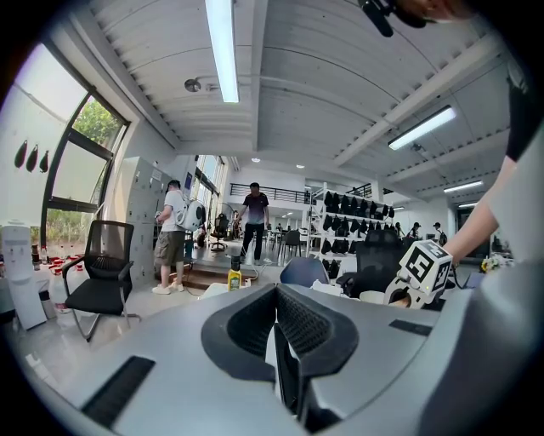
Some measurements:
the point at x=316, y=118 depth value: 170.1 centimeters
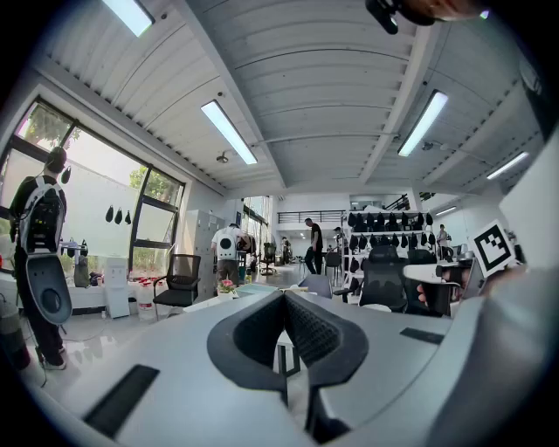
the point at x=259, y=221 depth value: 519.6 centimeters
